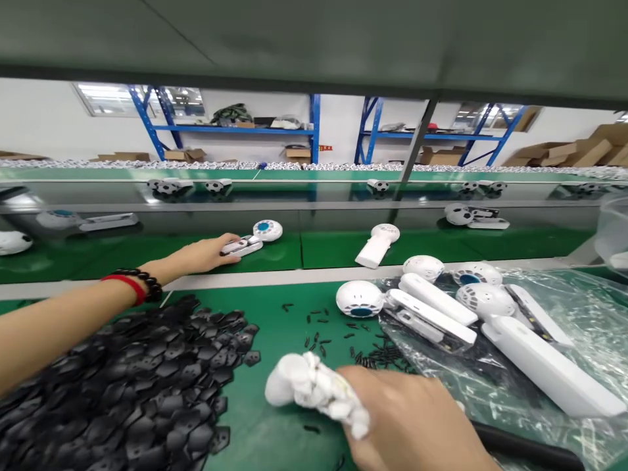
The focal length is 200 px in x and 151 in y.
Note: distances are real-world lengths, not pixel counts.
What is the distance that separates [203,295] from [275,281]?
0.12m

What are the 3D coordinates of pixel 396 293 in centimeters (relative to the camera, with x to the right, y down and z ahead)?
(11.4, 10.6, 27.9)

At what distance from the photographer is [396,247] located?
518mm

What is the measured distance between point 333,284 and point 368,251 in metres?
0.12

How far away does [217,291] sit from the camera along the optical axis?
349 mm

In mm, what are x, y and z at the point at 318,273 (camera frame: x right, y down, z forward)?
(9, 95, 390)

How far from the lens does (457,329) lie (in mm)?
236

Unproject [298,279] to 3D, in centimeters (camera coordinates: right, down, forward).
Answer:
(-2.7, 10.6, 37.6)

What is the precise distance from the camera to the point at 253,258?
1.537ft

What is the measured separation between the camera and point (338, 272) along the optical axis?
1.278ft

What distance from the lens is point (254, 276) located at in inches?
15.30

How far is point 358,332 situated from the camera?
275mm

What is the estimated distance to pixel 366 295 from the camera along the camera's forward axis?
0.878 ft

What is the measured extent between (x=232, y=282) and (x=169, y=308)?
0.10 metres

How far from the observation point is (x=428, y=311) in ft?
0.83
